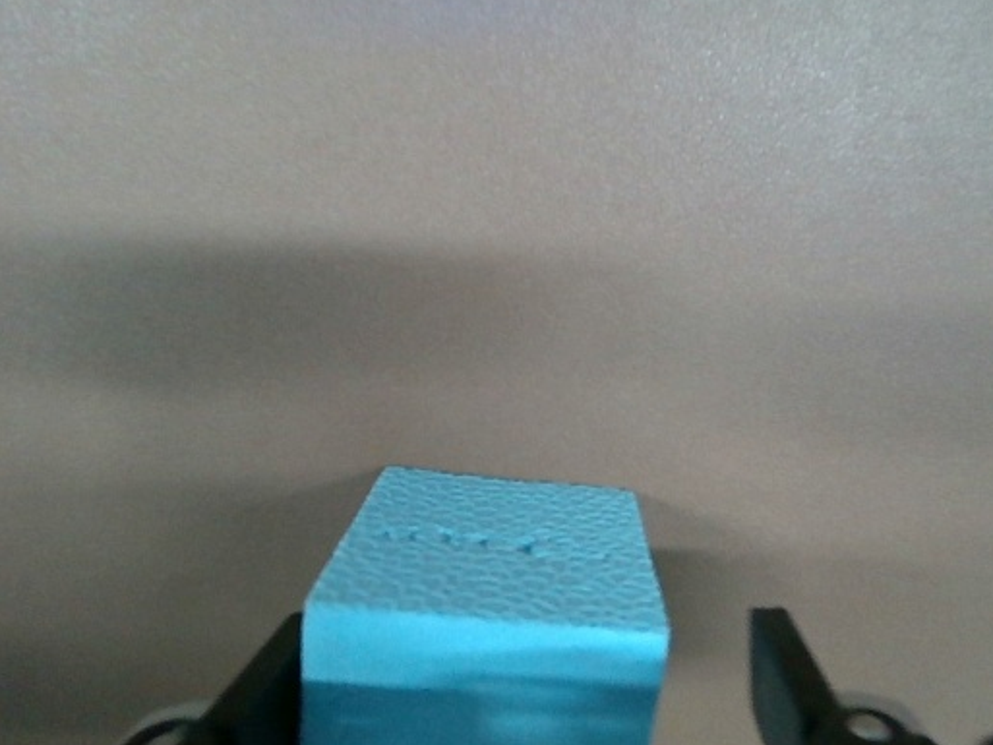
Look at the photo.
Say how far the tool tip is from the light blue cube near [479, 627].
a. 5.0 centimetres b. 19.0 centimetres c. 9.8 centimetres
a
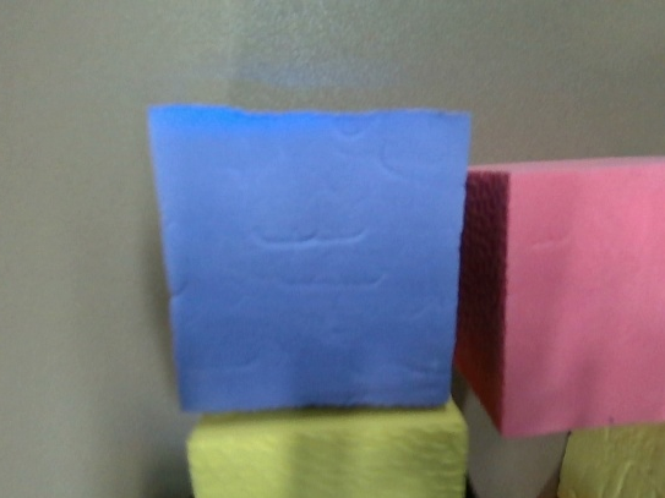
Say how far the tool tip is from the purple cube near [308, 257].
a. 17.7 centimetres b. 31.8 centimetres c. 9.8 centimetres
c
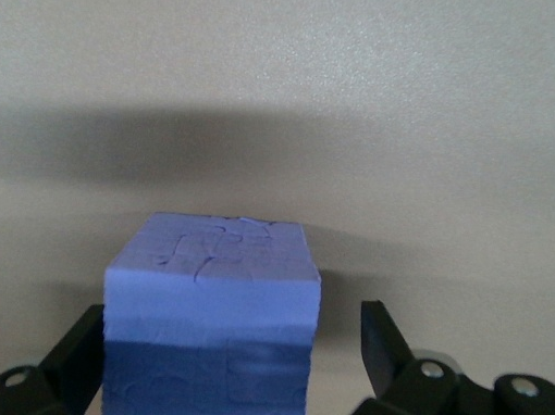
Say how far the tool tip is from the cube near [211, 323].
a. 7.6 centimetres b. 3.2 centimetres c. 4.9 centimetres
c
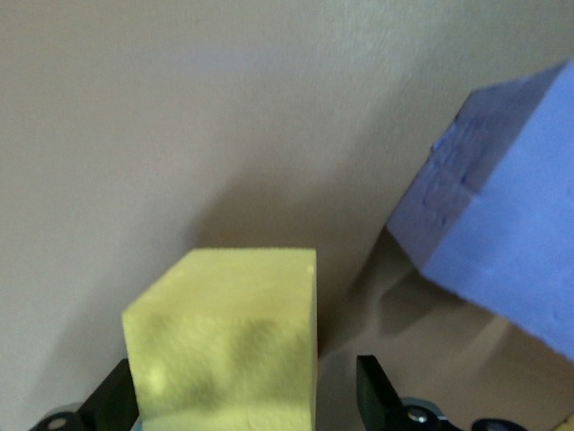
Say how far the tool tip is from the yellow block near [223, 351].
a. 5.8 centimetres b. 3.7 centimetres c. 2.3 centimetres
a
